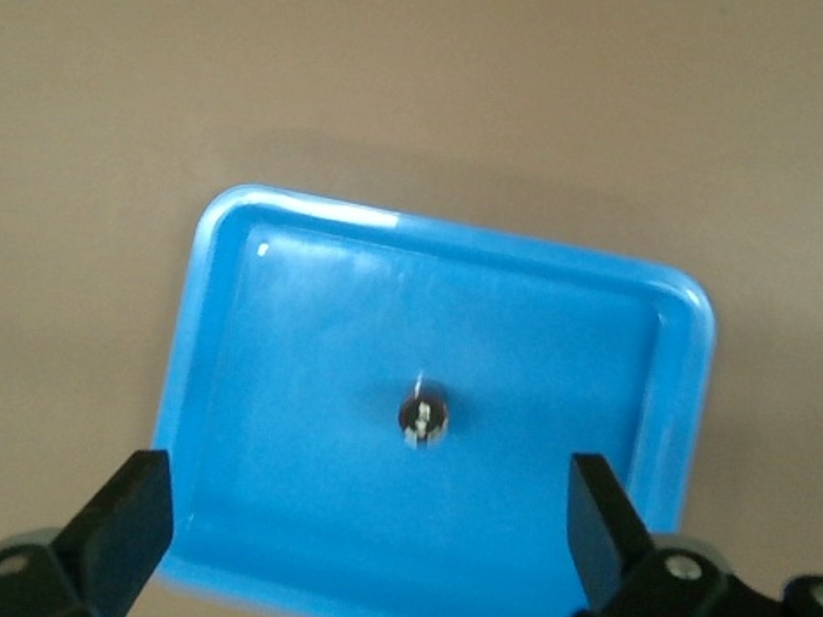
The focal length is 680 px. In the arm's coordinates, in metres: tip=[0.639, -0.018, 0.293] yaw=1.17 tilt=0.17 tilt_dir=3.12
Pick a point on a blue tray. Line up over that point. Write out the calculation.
Blue tray: at (564, 349)
Where the gripper would land: (425, 356)
Gap right in the image ≈ 0.093 m
Gap up in the image ≈ 0.004 m
Image right, in the arm's axes = (cos(yaw), sin(yaw)) = (cos(1.17), sin(1.17)) = (0.390, 0.921)
Image up, in the arm's axes = (-sin(yaw), cos(yaw)) = (-0.921, 0.390)
Move = gap right * image right + gap up * image up = 0.093 * (0.390, 0.921) + 0.004 * (-0.921, 0.390) = (0.033, 0.087) m
Goal = tip + move = (0.639, -0.018) + (0.033, 0.087) = (0.672, 0.069) m
Length of the move = sqrt(0.033^2 + 0.087^2) = 0.093 m
Lined up before moving (within 0.02 m)? 0.093 >= 0.02, so no
